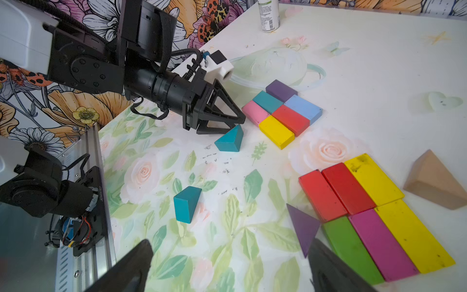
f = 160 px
jaw tips to the magenta slab seen at (396, 267) forward along the gripper's pointing direction: 34 mm
range to the purple triangle from gripper tips: 131 mm
the magenta slab seen at (396, 267) lateral offset from jaws: right: 161 mm
